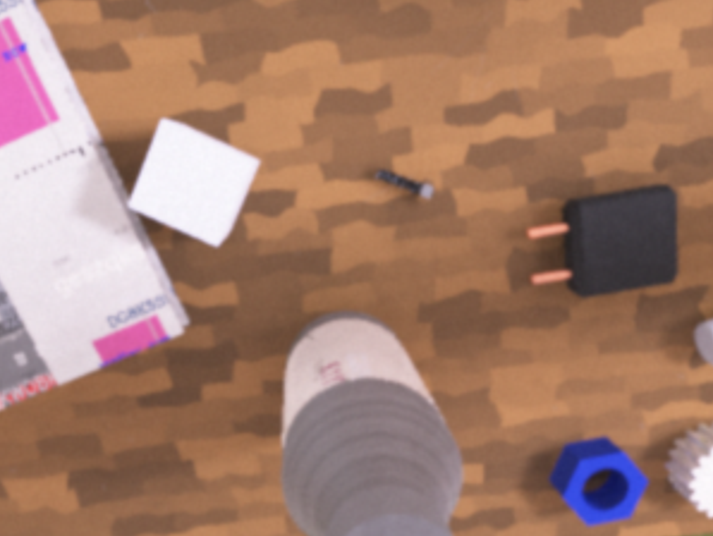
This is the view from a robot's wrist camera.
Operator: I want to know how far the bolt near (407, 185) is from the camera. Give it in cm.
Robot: The camera is 27.1 centimeters from the bolt near (407, 185).
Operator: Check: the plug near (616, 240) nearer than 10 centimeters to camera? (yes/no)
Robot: no
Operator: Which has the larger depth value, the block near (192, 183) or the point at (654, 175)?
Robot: The point at (654, 175) is the farther one.
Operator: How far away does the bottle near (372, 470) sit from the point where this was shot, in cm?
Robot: 16.0 centimeters from the camera.
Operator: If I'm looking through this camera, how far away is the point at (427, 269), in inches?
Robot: Estimated at 11.2 inches.
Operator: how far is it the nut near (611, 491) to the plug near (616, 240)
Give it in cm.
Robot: roughly 11.5 centimeters
